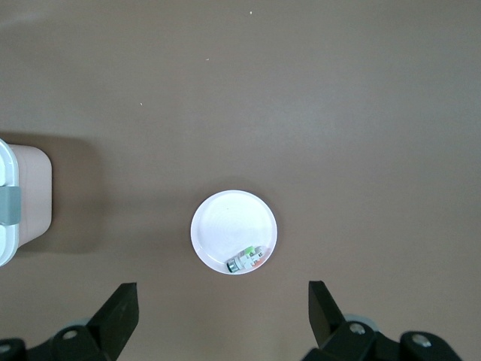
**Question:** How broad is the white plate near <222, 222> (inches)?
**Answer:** 7.3 inches

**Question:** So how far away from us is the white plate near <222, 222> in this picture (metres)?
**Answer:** 0.634 metres

